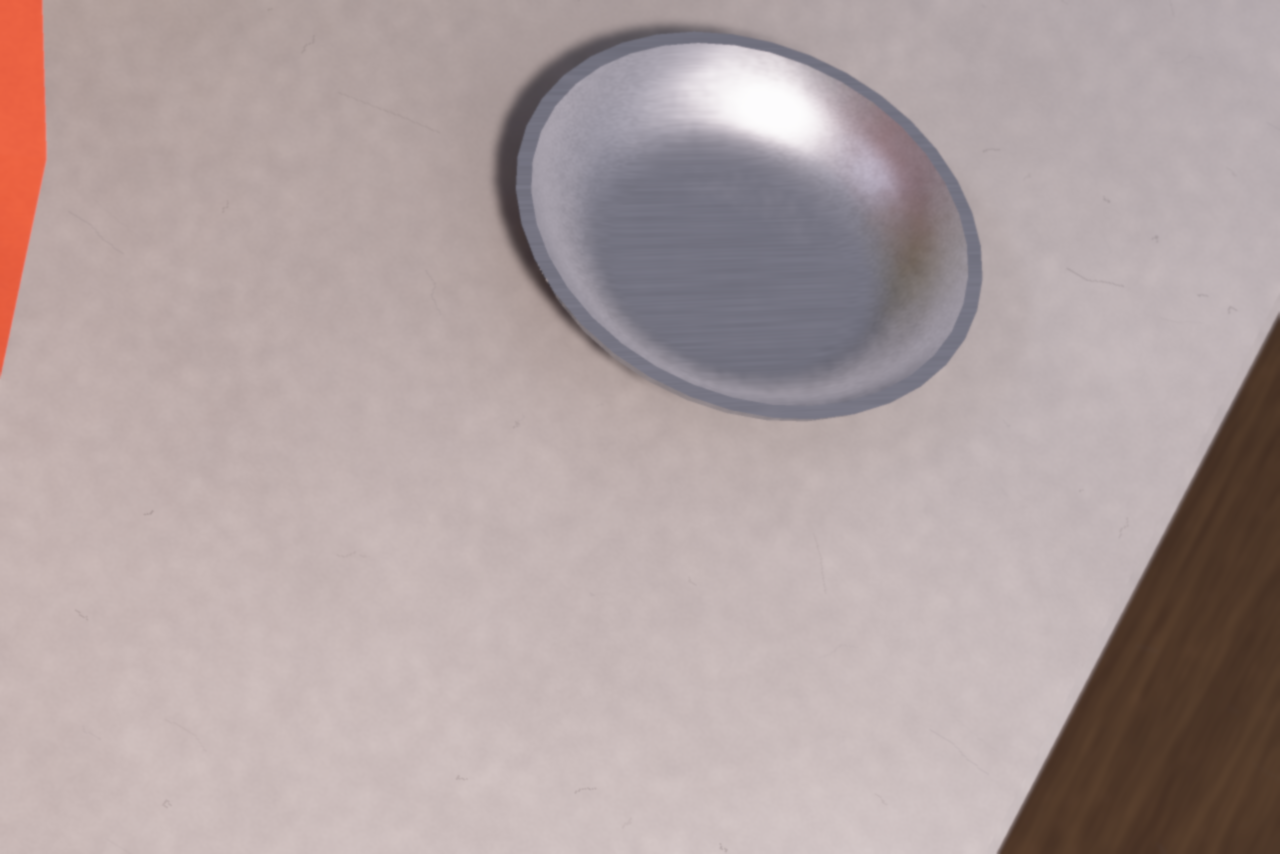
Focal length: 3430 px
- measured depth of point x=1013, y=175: 28.2 inches
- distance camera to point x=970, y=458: 26.4 inches
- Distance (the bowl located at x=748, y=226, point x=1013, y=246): 2.3 inches
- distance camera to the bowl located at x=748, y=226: 26.9 inches
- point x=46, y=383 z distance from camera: 24.5 inches
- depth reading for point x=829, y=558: 25.4 inches
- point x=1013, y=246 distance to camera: 27.8 inches
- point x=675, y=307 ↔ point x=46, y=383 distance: 4.9 inches
